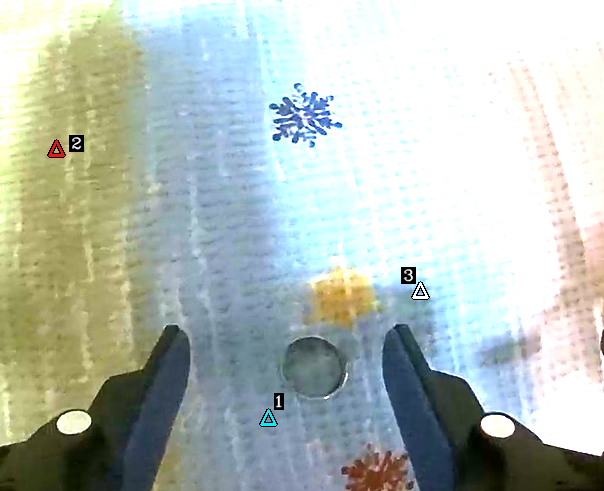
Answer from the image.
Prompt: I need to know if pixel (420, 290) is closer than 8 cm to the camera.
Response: No

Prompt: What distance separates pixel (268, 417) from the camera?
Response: ~12.7 cm

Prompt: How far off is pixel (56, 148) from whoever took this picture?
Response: ~13.6 cm

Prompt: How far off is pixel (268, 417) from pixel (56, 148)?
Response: ~11.0 cm

